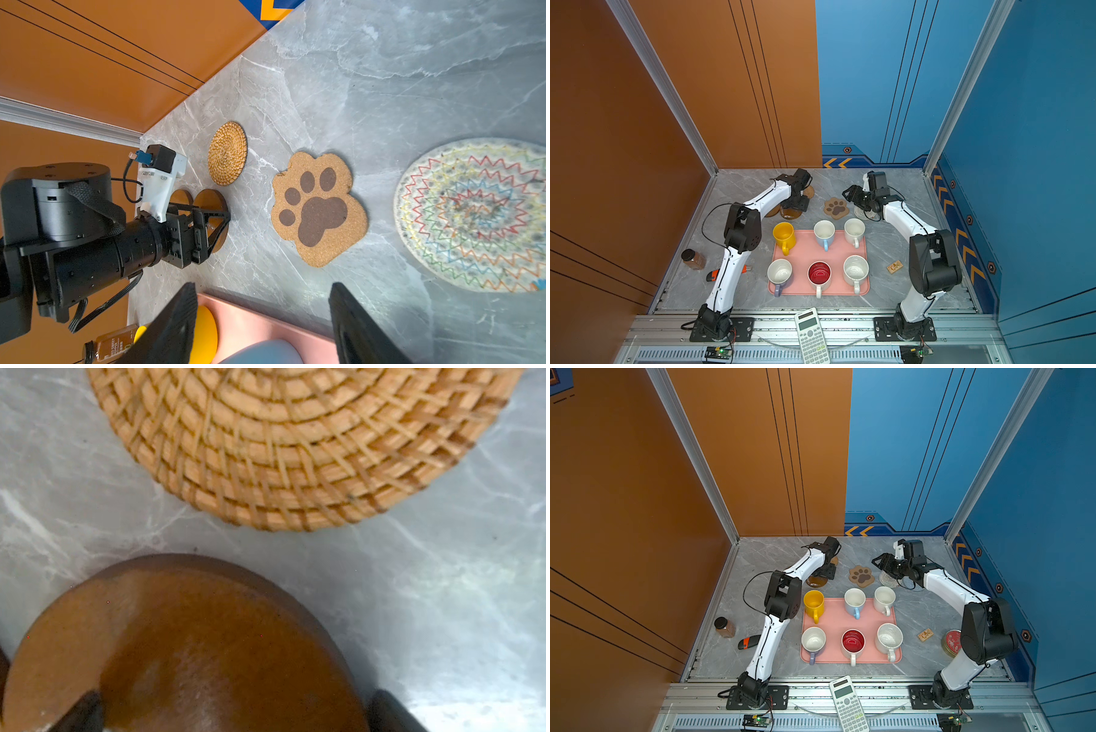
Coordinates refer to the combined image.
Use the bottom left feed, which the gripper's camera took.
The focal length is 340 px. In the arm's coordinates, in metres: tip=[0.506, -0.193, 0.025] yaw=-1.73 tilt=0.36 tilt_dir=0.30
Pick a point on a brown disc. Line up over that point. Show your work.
Brown disc: at (209, 629)
Spot straight below the gripper: (233, 714)
Offset right in the picture ≈ -0.006 m
Offset up in the picture ≈ 0.024 m
Picture right, in the arm's axes = (cos(yaw), sin(yaw)) = (cos(-1.73), sin(-1.73)) = (-0.159, -0.987)
Picture up, in the arm's axes = (-sin(yaw), cos(yaw)) = (0.987, -0.159)
Move = offset right * picture right + offset up * picture up = -0.006 * (-0.159, -0.987) + 0.024 * (0.987, -0.159) = (0.025, 0.002) m
Goal = tip + move = (0.506, -0.193) + (0.025, 0.002) = (0.531, -0.191) m
Length of the move = sqrt(0.025^2 + 0.002^2) = 0.025 m
Lined up to begin with (within 0.02 m)? 0.025 >= 0.02, so no
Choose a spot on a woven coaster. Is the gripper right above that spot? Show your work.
Woven coaster: at (309, 368)
Spot straight below the gripper: (233, 714)
Offset right in the picture ≈ 0.018 m
Offset up in the picture ≈ 0.085 m
Picture right, in the arm's axes = (cos(yaw), sin(yaw)) = (cos(-1.73), sin(-1.73)) = (-0.159, -0.987)
Picture up, in the arm's axes = (-sin(yaw), cos(yaw)) = (0.987, -0.159)
Move = offset right * picture right + offset up * picture up = 0.018 * (-0.159, -0.987) + 0.085 * (0.987, -0.159) = (0.081, -0.031) m
Goal = tip + move = (0.506, -0.193) + (0.081, -0.031) = (0.587, -0.224) m
Length of the move = sqrt(0.081^2 + (-0.031)^2) = 0.087 m
Lined up (within 0.02 m)? 0.087 >= 0.02, so no
